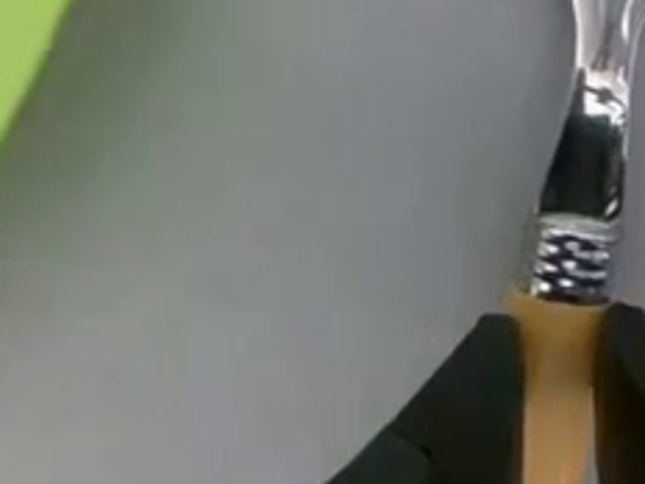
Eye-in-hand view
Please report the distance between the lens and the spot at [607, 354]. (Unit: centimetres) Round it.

9 centimetres

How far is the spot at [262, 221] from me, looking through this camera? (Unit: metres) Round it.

0.12 metres

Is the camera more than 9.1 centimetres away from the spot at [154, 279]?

yes

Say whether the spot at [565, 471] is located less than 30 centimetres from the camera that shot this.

yes

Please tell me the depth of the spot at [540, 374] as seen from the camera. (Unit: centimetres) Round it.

10 centimetres

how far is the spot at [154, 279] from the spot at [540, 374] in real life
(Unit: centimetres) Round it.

5 centimetres

